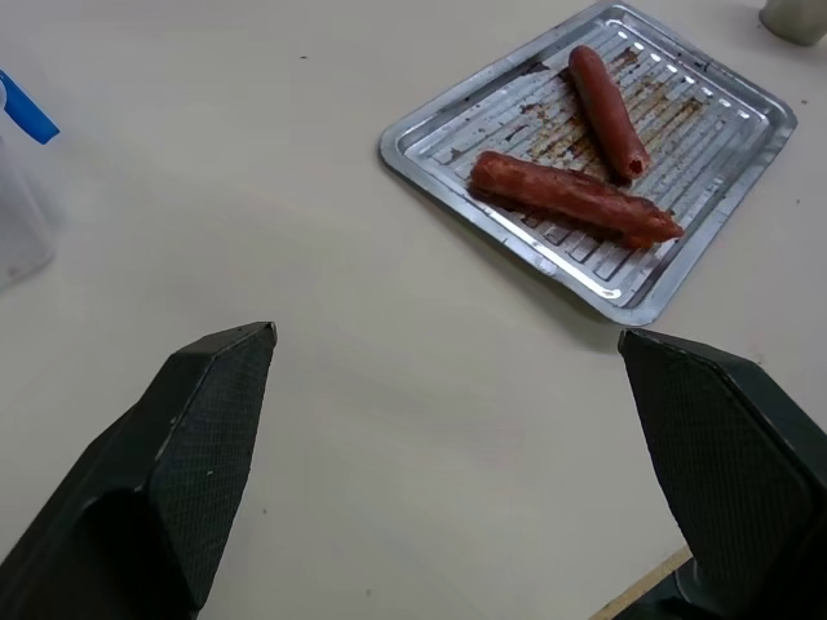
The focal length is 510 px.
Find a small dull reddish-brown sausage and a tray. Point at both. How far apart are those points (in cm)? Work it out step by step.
Small dull reddish-brown sausage: pixel (601, 97), depth: about 25.5 cm
Tray: pixel (713, 129), depth: about 26.8 cm
Gap across the image: about 6.7 cm
Depth gap = 26.8 - 25.5 = 1.3 cm
Total distance = sqrt(gap across the image^2 + depth gap^2) = sqrt(6.7^2 + 1.3^2) = 6.8 cm
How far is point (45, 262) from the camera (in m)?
0.173
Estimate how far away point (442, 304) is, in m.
0.185
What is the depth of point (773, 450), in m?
0.060
